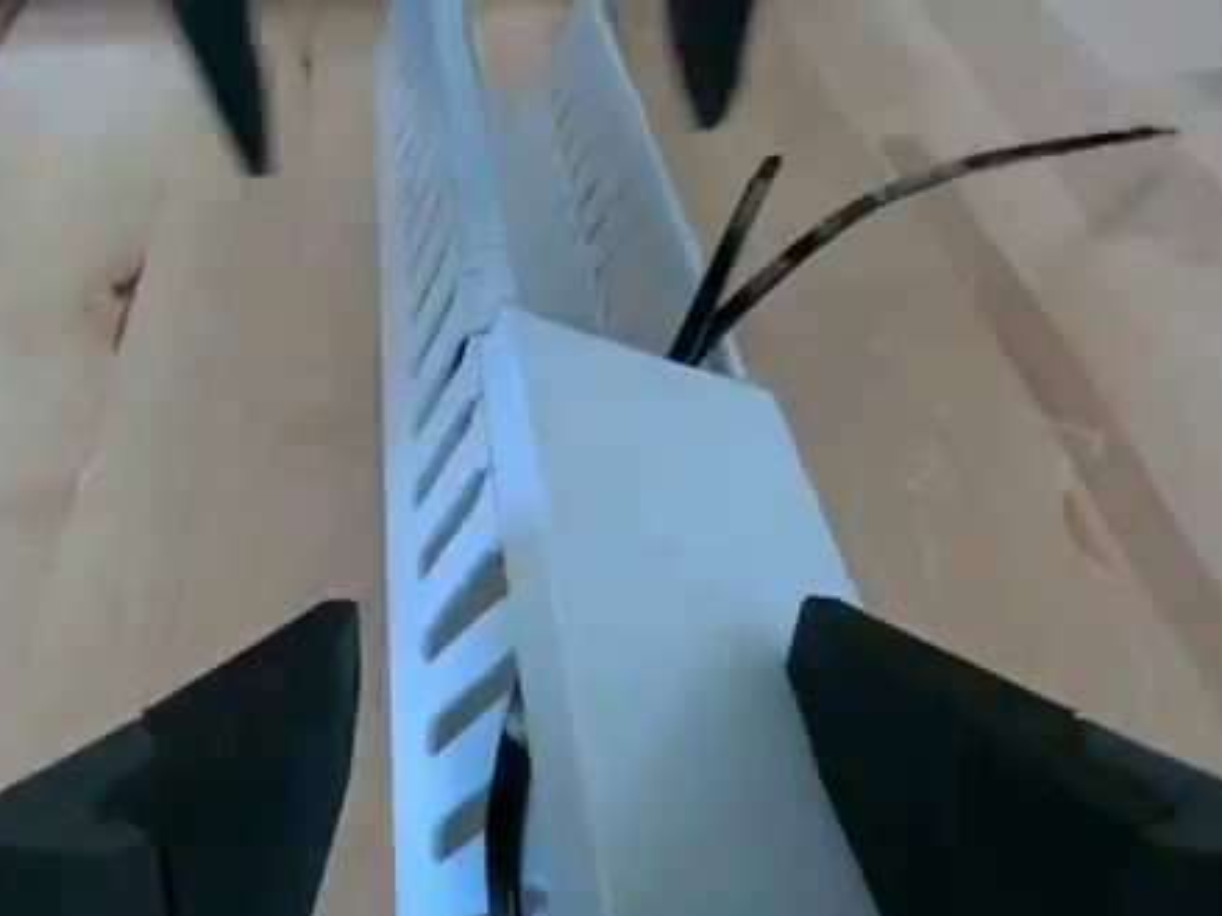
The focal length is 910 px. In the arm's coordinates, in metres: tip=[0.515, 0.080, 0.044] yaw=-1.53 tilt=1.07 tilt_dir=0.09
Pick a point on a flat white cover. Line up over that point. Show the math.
Flat white cover: pixel (661, 627)
Going straight down, the gripper lands at: (586, 658)
Gap right in the image ≈ 0.008 m
Gap up in the image ≈ -0.001 m
Image right, in the arm's axes = (cos(yaw), sin(yaw)) = (cos(-1.53), sin(-1.53)) = (0.041, -0.999)
Image up, in the arm's axes = (-sin(yaw), cos(yaw)) = (0.999, 0.041)
Move = gap right × image right + gap up × image up = 0.008 × (0.041, -0.999) + (-0.001) × (0.999, 0.041) = (-0.001, -0.008) m
Goal = tip + move = (0.515, 0.080) + (-0.001, -0.008) = (0.514, 0.072) m
Length of the move = √((-0.001)² + (-0.008)²) = 0.008 m
Lined up before moving (within 0.02 m)? 0.008 < 0.02, so yes
